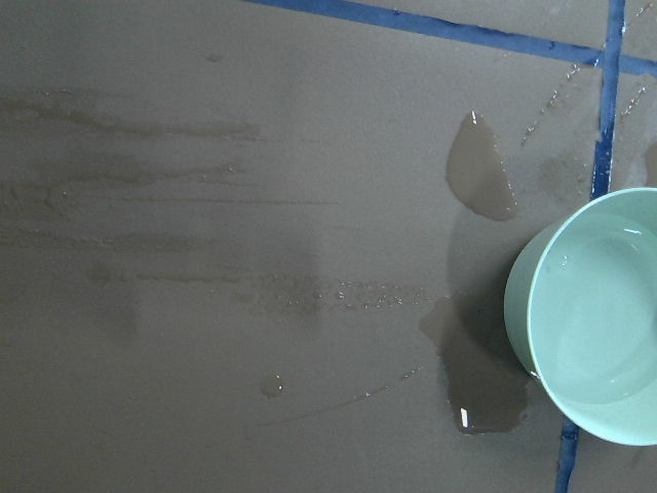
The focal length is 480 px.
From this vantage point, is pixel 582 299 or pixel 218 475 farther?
pixel 582 299

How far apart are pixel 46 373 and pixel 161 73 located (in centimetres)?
15.8

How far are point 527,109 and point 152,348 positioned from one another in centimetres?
23.6

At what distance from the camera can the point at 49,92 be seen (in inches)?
9.12

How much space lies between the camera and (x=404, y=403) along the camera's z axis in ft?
0.835

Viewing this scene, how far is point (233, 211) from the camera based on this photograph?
0.243m

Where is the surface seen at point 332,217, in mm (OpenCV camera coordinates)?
(2, -17, 249)

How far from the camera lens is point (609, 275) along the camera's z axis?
0.868 ft

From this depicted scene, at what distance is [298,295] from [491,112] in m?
0.144

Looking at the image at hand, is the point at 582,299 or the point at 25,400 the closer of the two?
the point at 25,400

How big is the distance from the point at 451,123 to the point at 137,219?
0.171 metres

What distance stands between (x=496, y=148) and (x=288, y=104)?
11.5 centimetres

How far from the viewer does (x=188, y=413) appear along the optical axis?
9.45 inches

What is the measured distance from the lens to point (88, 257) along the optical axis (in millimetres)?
234

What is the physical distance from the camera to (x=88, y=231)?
23.4 cm

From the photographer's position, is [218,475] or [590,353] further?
[590,353]

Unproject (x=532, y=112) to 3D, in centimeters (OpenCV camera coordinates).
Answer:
(11.2, -7.6, 26.4)

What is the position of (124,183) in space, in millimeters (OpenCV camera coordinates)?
(-101, -33, 236)

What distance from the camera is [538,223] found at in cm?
26.5

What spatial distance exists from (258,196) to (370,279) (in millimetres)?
73

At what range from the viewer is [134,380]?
0.777ft
